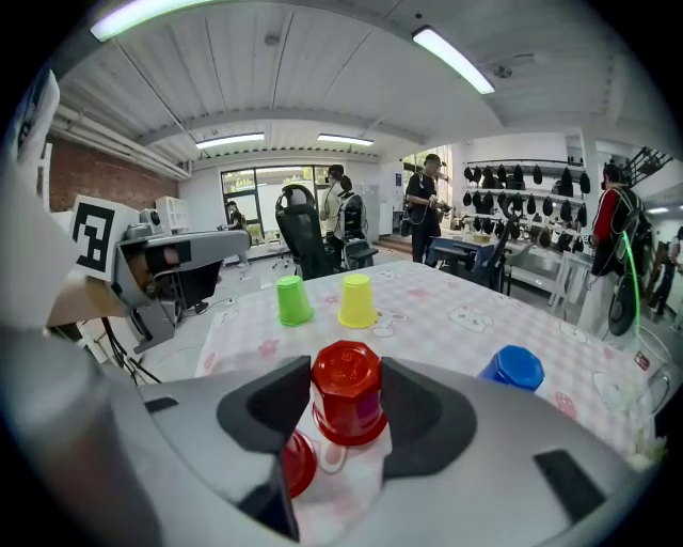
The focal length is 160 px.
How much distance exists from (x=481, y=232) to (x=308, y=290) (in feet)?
10.05

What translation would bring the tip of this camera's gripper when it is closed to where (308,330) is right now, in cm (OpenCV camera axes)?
(-5.6, 3.7, 16.3)

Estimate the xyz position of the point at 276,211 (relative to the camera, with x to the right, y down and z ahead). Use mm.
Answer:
(-413, -411, 891)

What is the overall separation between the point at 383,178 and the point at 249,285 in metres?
4.98

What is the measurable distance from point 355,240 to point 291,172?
3.84m

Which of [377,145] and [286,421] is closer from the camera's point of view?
[286,421]

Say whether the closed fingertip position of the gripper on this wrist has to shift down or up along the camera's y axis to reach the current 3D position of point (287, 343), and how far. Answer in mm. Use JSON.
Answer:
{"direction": "down", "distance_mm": 51}

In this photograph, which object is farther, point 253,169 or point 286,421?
point 253,169

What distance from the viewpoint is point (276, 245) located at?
358.2 centimetres

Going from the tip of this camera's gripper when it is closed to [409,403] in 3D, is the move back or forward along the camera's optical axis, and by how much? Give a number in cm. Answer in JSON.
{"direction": "back", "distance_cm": 3.7}

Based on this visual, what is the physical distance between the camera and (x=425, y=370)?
0.241ft

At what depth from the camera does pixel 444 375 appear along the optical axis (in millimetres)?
70

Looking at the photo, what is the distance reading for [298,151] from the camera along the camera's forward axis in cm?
352.1

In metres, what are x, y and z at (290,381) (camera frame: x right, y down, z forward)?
(-0.029, 0.055, 0.075)

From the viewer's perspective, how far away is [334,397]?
3.14 inches

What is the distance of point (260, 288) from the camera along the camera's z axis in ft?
7.84

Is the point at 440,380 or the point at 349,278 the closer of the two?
the point at 440,380

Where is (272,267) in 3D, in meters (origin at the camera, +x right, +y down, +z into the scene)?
(-1.598, -0.247, 3.372)

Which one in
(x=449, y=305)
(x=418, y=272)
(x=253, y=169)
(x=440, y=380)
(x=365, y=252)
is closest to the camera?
(x=440, y=380)

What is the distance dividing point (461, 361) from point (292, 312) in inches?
10.84

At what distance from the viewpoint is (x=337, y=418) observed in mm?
85

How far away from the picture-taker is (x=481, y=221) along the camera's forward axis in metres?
2.11

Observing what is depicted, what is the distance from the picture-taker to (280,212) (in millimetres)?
883

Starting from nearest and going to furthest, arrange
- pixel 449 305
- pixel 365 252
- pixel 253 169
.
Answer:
pixel 449 305, pixel 365 252, pixel 253 169

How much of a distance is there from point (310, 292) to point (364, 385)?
341 mm

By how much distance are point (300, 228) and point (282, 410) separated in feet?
3.04

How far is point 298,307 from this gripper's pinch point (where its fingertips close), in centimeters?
18.9
